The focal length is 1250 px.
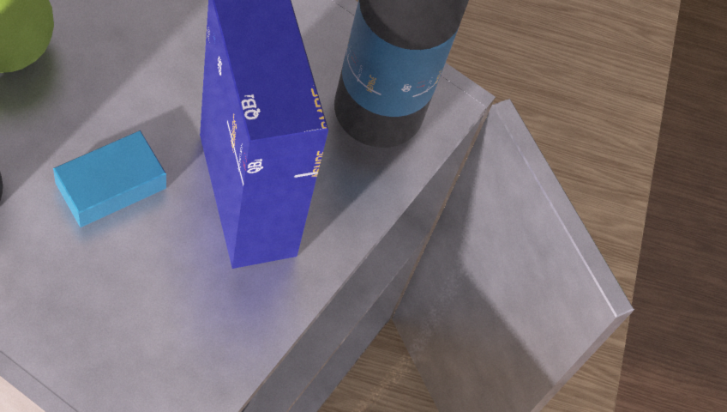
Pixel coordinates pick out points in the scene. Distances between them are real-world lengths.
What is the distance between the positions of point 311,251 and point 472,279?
237 mm

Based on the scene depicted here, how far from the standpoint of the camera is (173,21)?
82.5 cm

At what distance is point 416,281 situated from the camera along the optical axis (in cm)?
109.1

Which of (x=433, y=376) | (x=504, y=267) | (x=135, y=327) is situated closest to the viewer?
(x=135, y=327)

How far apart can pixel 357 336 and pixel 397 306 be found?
47 millimetres

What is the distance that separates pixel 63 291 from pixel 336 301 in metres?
0.284

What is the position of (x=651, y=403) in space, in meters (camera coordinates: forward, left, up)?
(2.068, -0.478, -0.327)

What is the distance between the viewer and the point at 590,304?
80.4 cm

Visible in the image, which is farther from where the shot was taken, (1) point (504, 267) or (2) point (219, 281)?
(1) point (504, 267)

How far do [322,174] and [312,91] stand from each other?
165 mm

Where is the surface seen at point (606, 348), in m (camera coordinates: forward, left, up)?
(1.214, -0.236, -0.138)

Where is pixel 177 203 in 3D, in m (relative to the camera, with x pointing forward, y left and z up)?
(0.767, 0.115, 0.001)

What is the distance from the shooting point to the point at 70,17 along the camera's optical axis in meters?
0.815

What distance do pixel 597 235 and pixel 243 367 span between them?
62.5 cm

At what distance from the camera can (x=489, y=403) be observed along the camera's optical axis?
1.032 meters

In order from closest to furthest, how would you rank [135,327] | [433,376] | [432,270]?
1. [135,327]
2. [432,270]
3. [433,376]

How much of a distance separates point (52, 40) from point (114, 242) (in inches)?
5.85

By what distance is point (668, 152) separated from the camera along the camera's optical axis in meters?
2.292

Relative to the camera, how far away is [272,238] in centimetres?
72.7

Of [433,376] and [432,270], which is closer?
[432,270]

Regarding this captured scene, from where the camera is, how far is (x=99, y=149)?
2.469 ft

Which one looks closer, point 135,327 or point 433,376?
point 135,327

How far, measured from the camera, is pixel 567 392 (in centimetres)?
118.7
